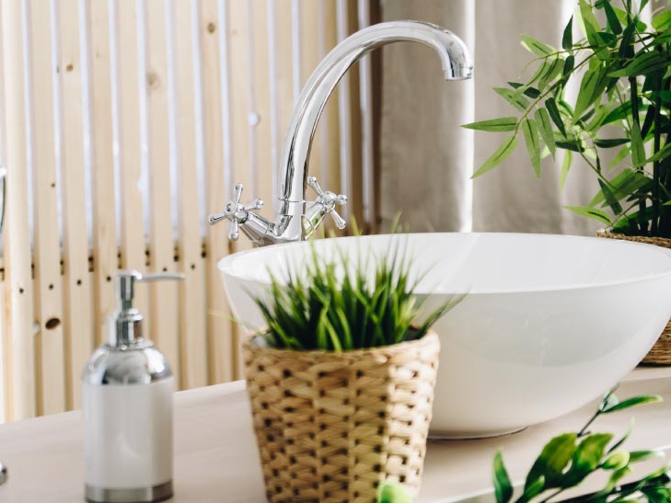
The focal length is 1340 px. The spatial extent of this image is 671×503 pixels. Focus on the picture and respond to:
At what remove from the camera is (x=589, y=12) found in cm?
151

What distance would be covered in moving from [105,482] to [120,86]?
136 centimetres

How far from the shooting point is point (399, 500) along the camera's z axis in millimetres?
913

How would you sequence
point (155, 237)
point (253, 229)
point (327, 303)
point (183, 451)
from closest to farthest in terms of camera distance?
point (327, 303) < point (183, 451) < point (253, 229) < point (155, 237)

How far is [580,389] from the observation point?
3.70ft

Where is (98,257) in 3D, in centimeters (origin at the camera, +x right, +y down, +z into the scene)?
(-40, 1, 227)

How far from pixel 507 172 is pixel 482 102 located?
14 centimetres

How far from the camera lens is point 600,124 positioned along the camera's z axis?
153 centimetres

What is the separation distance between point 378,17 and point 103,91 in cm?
64

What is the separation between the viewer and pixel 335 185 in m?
2.61

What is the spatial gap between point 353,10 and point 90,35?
1.92ft

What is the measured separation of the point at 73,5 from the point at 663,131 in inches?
42.6

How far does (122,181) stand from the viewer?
2285 millimetres

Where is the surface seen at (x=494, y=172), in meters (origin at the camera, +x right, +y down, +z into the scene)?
(0.28, -0.14, 2.37)

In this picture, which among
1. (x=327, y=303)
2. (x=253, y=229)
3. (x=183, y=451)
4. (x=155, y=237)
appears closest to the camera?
(x=327, y=303)

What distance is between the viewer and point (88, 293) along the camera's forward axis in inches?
89.2

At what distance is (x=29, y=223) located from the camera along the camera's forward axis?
2.18 meters

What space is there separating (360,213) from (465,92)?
380 mm

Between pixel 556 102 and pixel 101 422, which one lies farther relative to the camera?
pixel 556 102

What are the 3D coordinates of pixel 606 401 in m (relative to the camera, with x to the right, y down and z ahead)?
(0.22, 0.12, 1.08)

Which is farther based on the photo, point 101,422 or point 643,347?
point 643,347

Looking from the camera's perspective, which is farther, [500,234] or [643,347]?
[500,234]

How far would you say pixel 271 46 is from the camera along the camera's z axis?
250 centimetres
